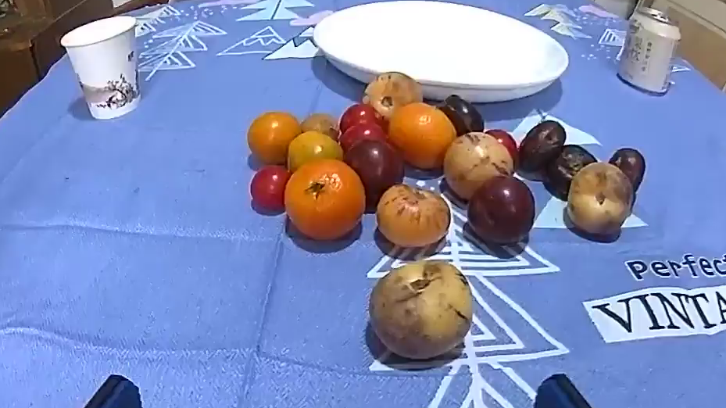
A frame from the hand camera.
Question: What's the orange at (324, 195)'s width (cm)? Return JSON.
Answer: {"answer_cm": 4.4}

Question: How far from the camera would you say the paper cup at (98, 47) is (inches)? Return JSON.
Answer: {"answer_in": 14.1}

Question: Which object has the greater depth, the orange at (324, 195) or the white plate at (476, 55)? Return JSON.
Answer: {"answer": "white plate"}

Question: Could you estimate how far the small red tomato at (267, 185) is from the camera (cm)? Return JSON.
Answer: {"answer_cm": 29.0}

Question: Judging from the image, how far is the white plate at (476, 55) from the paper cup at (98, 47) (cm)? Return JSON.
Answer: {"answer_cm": 38.0}

